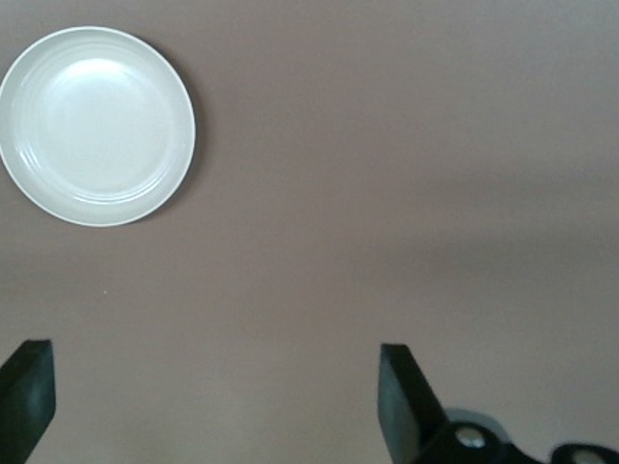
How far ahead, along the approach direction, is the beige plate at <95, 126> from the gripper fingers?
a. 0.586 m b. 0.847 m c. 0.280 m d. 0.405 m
d. 0.405 m
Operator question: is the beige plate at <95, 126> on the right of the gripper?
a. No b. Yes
a. No
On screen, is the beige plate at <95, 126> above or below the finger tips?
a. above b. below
a. above
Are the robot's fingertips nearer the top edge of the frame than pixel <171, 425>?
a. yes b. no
a. yes
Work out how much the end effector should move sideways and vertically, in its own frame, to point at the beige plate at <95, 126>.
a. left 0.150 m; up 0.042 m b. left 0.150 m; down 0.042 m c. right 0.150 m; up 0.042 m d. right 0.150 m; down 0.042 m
a. left 0.150 m; up 0.042 m
